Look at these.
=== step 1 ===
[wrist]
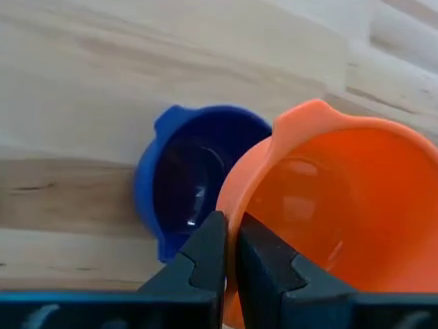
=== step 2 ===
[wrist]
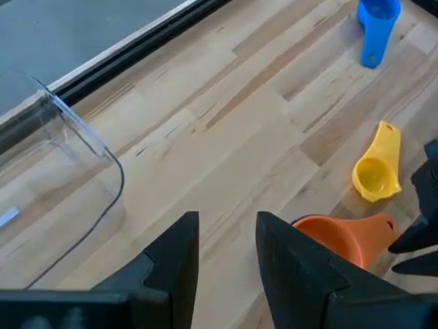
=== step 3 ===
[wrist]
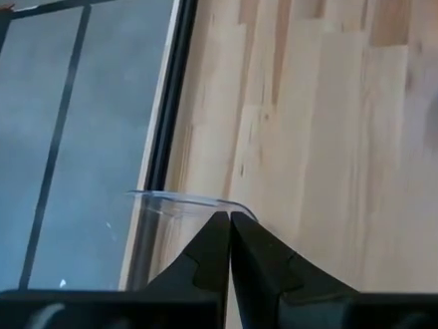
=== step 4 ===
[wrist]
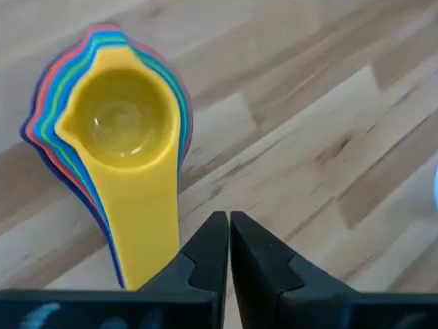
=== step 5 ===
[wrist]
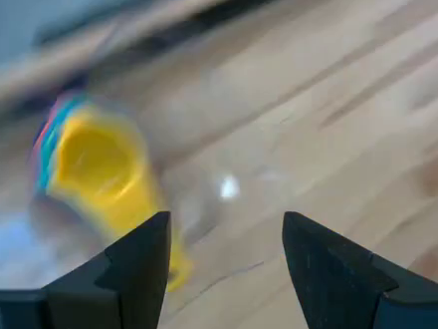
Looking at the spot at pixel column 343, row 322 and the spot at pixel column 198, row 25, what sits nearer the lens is the spot at pixel column 343, row 322.
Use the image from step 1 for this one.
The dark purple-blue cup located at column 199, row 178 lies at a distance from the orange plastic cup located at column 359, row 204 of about 101mm.
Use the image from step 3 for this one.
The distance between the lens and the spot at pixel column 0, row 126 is 2034mm.
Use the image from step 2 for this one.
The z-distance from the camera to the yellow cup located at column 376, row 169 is 411mm.
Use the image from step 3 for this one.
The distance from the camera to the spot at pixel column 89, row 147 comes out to 1684mm.
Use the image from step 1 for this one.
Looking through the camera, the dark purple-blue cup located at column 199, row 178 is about 209mm away.
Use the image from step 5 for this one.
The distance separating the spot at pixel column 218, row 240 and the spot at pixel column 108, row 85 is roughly 165mm.
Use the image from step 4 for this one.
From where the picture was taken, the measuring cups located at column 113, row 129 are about 161mm away.
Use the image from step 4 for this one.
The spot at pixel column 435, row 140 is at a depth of 380mm.
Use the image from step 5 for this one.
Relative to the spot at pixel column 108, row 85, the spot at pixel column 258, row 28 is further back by 43mm.
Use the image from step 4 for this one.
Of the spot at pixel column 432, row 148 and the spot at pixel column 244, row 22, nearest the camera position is the spot at pixel column 244, row 22.
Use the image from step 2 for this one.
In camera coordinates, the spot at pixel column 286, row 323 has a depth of 80mm.
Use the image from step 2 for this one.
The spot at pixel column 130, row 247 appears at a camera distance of 344mm.
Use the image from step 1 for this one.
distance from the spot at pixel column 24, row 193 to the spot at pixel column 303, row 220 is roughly 146mm
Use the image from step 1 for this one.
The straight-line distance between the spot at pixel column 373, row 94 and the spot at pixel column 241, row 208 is 250mm.
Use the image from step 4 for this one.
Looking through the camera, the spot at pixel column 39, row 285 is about 205mm away.
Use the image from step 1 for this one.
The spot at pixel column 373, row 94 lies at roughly 293mm from the camera.
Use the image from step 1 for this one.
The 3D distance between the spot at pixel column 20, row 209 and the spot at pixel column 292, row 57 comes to 213mm.
